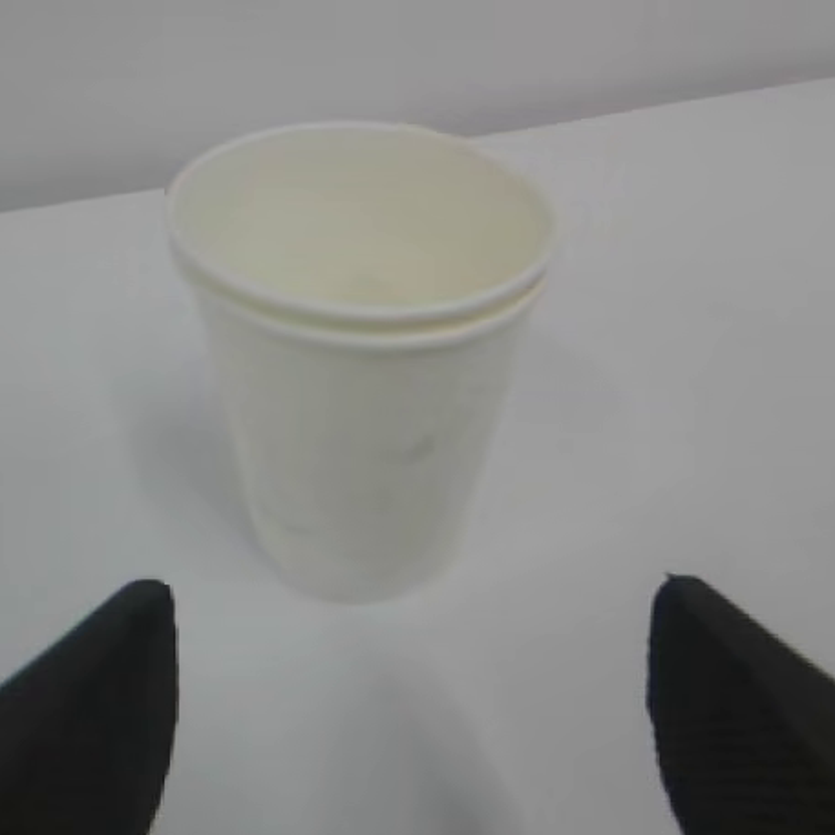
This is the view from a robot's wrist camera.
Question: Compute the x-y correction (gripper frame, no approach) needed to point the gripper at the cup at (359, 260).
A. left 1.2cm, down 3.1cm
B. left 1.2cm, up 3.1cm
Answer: B

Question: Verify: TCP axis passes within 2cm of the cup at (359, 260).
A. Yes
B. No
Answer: B

